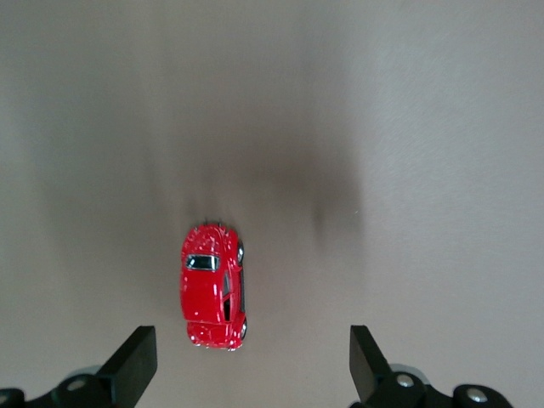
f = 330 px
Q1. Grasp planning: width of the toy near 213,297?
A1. The toy near 213,297 has a width of 4.1 centimeters.

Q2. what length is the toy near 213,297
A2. The overall length of the toy near 213,297 works out to 8.0 centimeters.

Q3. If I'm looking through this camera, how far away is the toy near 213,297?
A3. From the lens, the toy near 213,297 is about 19.1 centimeters away.

